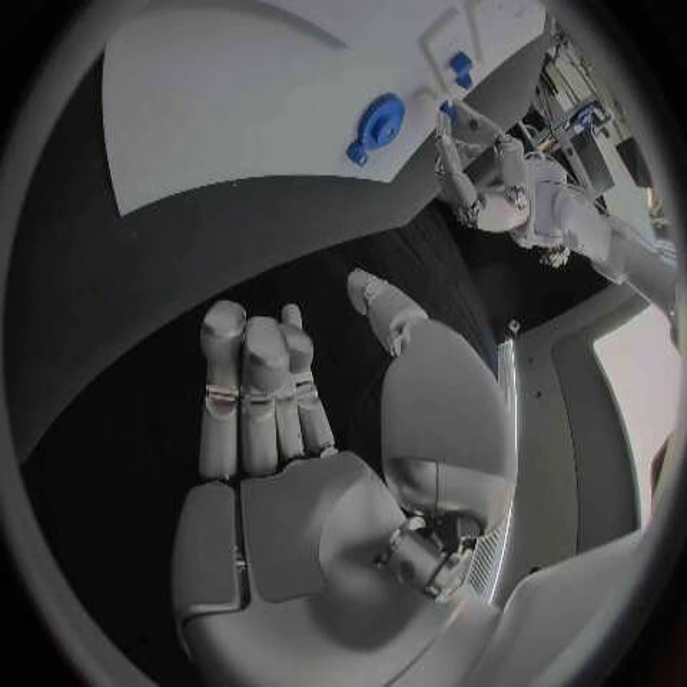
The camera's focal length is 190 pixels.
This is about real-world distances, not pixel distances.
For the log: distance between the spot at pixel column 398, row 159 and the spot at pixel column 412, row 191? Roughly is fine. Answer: 0.22 metres
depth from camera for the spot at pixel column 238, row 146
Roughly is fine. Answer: 0.10 metres
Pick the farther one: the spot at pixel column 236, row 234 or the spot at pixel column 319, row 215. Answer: the spot at pixel column 319, row 215
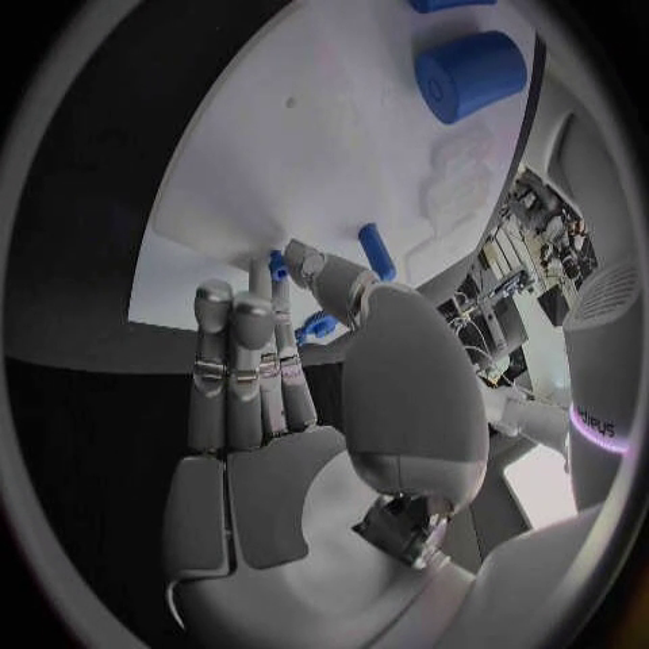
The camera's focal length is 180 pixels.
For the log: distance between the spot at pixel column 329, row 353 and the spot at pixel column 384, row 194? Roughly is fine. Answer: 0.51 metres
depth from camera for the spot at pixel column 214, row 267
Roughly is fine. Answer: 0.12 metres
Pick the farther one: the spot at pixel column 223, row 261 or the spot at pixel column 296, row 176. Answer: the spot at pixel column 223, row 261
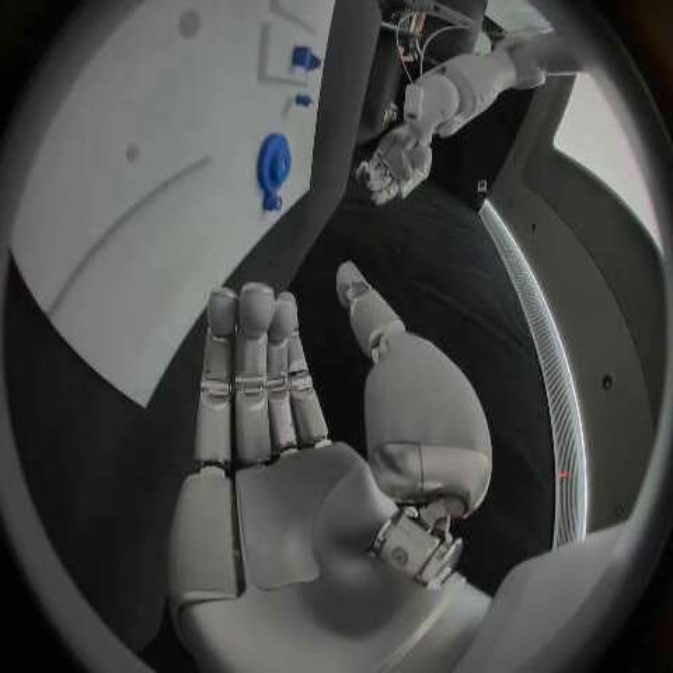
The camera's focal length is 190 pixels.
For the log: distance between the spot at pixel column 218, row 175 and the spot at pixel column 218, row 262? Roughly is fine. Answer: 0.08 metres
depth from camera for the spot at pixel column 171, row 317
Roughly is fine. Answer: 0.14 metres
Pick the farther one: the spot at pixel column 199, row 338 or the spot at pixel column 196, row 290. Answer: the spot at pixel column 199, row 338
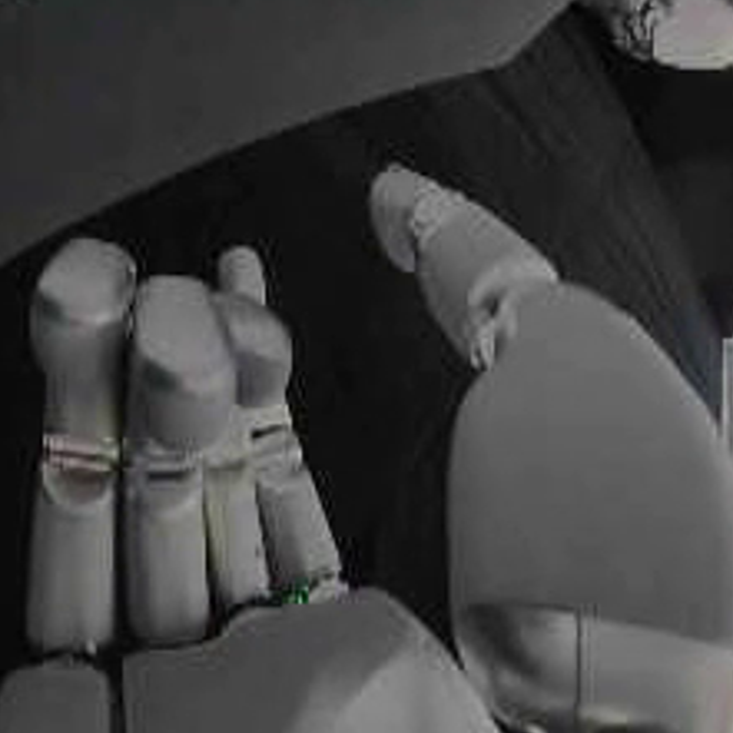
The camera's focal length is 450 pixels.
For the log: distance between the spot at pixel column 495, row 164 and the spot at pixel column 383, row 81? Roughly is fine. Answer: 1.06 metres
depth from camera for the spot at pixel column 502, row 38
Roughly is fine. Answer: 0.57 metres
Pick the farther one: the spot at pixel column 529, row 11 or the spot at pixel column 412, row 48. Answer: the spot at pixel column 529, row 11
